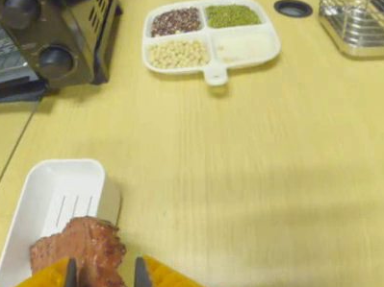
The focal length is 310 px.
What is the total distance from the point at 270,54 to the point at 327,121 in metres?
0.11

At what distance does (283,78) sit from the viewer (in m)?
0.32

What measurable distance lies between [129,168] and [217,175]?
81 millimetres

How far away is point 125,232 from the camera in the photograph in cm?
24.1

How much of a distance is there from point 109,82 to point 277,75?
0.20 meters

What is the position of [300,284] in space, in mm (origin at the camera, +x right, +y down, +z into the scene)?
(91, 119, 202)

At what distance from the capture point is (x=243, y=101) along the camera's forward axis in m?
0.31

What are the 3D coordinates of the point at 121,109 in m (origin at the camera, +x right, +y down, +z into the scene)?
(-0.074, -0.041, 0.322)

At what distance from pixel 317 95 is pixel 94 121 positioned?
0.786 feet

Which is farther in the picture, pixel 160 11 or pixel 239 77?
pixel 160 11

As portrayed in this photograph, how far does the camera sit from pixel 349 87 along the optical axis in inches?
12.07

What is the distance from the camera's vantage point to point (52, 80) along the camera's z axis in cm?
31.0

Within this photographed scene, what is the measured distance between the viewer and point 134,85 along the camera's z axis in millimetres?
341

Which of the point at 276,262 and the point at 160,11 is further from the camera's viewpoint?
the point at 160,11

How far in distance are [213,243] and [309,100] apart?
18.7 cm

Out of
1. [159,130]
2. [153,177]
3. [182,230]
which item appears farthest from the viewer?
[159,130]

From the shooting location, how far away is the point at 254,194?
251mm

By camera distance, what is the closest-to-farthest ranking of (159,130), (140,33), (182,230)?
(182,230) < (159,130) < (140,33)

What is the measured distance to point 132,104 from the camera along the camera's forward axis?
32.5 centimetres

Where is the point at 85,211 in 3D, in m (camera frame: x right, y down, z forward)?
(-0.085, 0.066, 0.241)

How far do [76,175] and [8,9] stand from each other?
7.14 inches

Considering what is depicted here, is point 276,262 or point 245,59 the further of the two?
point 245,59

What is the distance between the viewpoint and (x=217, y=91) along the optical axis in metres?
0.32
